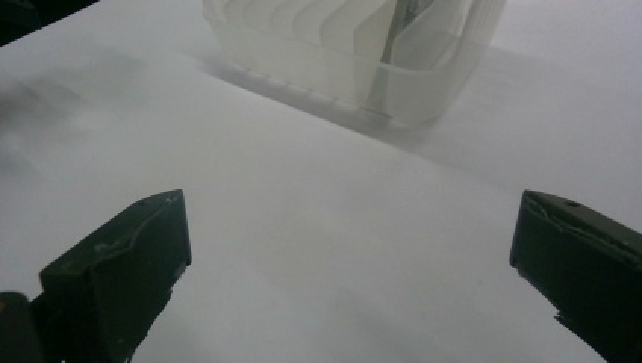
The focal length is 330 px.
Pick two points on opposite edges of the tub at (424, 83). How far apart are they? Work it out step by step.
Real span ≈ 21.5 cm
Edges: (233, 63), (477, 63)
Span in the image = 477 − 233 = 244 px
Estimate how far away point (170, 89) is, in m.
0.312
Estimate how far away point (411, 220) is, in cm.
19.3
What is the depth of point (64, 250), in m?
0.215
